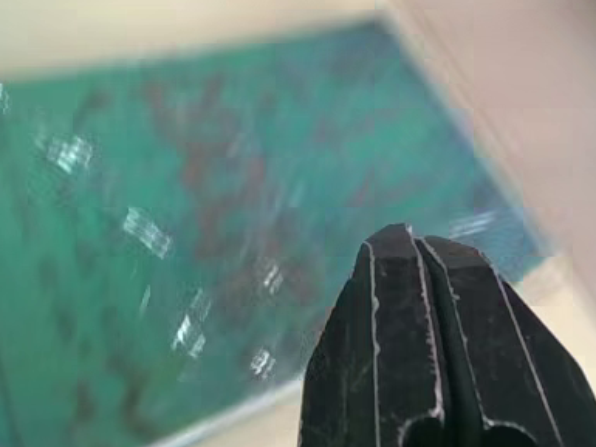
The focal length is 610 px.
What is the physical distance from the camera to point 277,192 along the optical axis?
26.9 centimetres

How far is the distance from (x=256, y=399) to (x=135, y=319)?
0.171 ft

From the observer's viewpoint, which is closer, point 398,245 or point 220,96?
point 398,245

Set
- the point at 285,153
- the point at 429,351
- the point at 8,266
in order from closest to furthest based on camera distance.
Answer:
the point at 429,351 → the point at 8,266 → the point at 285,153

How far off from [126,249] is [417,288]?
7.26 inches

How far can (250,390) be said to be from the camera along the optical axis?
22.9cm

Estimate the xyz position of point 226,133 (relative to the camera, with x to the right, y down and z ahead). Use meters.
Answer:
(-0.031, -0.040, 0.276)

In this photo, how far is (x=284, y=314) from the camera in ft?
0.80

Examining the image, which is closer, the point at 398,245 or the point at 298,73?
the point at 398,245

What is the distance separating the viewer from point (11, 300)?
21.8 centimetres

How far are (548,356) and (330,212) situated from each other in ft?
0.68

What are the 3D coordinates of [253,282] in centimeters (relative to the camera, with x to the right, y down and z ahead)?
(-1.7, 2.3, 24.7)

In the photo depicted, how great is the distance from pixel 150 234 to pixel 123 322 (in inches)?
1.40

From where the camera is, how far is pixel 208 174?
0.26m

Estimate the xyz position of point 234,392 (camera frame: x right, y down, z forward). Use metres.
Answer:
(-0.022, 0.060, 0.227)

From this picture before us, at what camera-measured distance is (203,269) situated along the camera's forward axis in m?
0.24

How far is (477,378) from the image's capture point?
0.200 feet

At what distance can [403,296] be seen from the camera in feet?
0.23

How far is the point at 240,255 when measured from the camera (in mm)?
251

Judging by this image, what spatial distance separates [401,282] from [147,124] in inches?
8.41

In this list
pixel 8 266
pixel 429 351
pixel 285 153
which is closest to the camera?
pixel 429 351

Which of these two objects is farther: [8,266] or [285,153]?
[285,153]

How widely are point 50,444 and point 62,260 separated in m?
0.06
